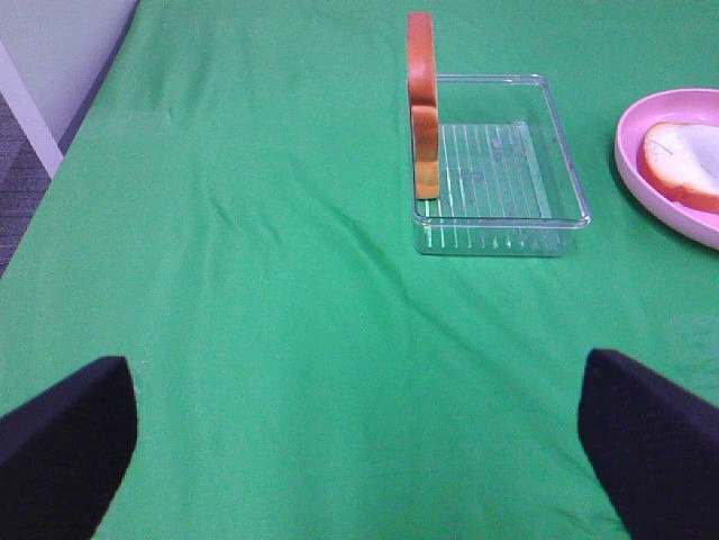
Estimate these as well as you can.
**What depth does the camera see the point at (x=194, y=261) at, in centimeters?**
45.1 centimeters.

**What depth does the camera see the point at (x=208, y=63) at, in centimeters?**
63.2 centimeters.

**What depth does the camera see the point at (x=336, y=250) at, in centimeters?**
45.9 centimeters.

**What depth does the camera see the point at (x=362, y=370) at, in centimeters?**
38.9 centimeters.

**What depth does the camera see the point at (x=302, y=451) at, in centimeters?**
35.4 centimeters.

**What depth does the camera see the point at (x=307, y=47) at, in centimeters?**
65.3 centimeters.

